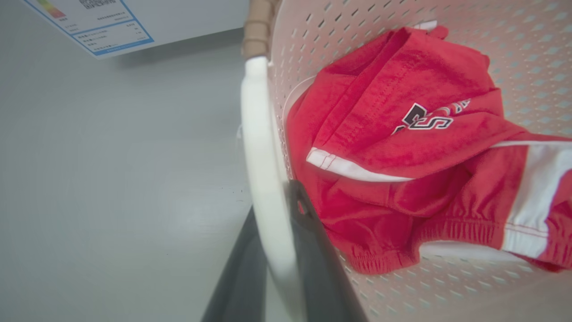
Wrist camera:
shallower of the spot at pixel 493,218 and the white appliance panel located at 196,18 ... The spot at pixel 493,218
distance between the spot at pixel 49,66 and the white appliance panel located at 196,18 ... 17cm
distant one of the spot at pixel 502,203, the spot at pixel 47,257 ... The spot at pixel 47,257
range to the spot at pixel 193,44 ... 23cm
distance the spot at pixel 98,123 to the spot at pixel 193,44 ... 13cm
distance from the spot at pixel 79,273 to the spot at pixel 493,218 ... 38cm
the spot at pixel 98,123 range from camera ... 23cm
